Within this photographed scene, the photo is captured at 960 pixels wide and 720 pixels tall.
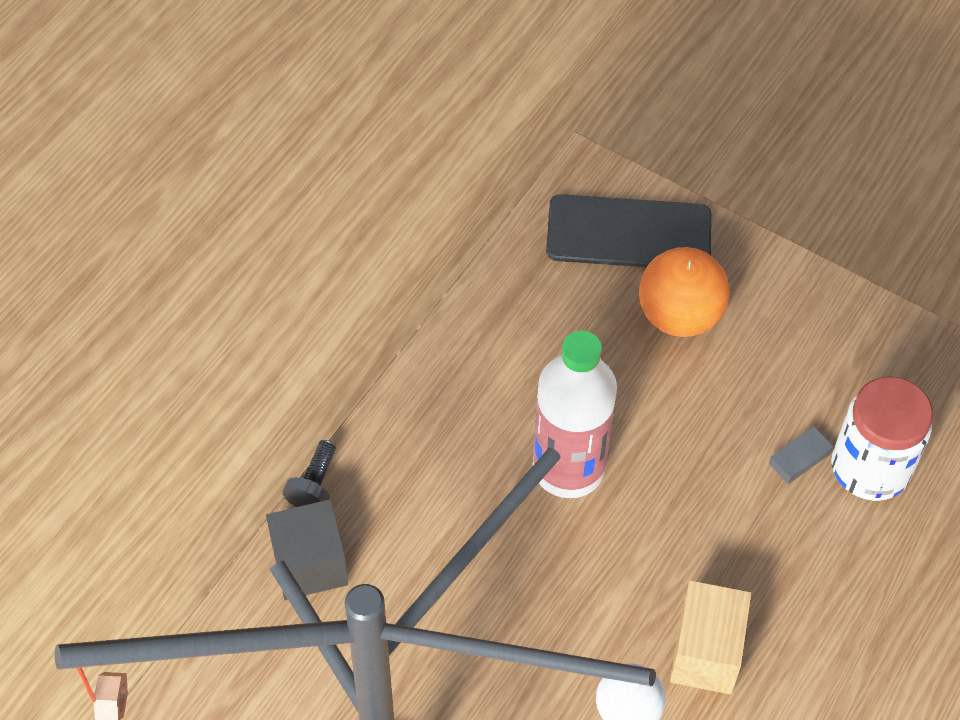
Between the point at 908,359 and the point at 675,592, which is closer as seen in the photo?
the point at 675,592

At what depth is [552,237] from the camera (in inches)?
65.87

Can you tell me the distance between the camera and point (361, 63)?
2.60 metres

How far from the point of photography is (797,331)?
1.63 metres

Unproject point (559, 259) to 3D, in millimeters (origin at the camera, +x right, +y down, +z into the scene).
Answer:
(73, -92, 1665)

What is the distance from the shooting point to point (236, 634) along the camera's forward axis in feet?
3.36

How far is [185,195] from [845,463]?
1232 mm

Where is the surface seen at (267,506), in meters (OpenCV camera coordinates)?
(-0.261, 0.180, 2.230)

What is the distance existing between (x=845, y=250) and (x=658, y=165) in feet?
0.93

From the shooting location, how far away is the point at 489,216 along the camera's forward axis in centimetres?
246.5

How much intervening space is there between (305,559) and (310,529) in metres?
0.03

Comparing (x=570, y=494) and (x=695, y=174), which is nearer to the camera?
(x=570, y=494)

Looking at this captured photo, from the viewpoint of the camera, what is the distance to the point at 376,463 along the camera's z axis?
61.27 inches

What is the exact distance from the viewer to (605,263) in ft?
5.46

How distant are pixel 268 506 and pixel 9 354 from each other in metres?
0.41

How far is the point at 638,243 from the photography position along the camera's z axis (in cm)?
167.1

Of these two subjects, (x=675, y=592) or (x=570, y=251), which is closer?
(x=675, y=592)
